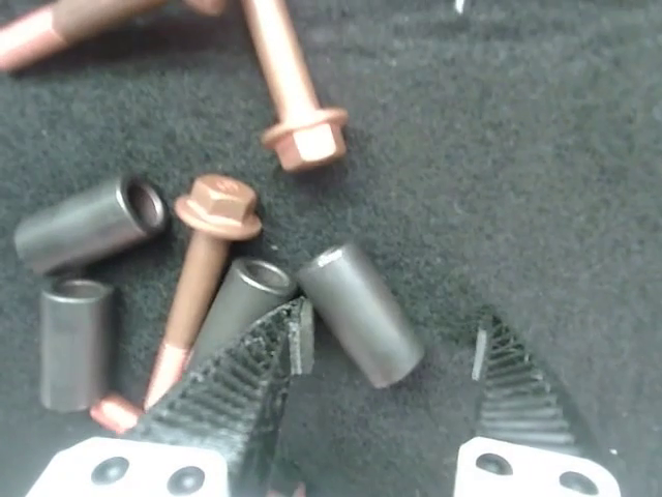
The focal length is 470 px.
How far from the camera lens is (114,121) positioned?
14.5cm

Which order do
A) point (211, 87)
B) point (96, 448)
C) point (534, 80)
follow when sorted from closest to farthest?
point (96, 448)
point (534, 80)
point (211, 87)

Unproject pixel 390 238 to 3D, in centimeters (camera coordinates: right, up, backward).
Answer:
(1.8, 0.1, -13.2)

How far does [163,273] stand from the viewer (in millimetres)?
152

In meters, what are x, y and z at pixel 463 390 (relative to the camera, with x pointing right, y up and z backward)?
(0.040, -0.043, -0.136)

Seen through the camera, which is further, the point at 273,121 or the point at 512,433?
the point at 273,121

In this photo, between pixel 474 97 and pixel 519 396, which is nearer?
pixel 519 396

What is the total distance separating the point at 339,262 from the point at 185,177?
5.7 centimetres

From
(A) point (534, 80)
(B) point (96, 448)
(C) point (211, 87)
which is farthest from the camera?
(C) point (211, 87)

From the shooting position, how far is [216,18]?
0.131 m

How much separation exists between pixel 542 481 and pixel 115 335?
13.7 cm

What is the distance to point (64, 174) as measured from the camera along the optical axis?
0.504ft

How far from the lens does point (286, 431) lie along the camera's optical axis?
15.3 centimetres

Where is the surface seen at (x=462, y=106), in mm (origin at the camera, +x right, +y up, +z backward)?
(35, 35, -121)

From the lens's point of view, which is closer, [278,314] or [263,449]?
[263,449]

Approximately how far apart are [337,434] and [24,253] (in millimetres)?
112

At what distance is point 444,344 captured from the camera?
135 mm

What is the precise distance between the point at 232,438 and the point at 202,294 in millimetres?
63

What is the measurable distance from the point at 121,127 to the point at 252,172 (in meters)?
0.045

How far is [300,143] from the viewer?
116mm

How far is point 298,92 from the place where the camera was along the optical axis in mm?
117

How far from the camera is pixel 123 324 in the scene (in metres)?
0.160
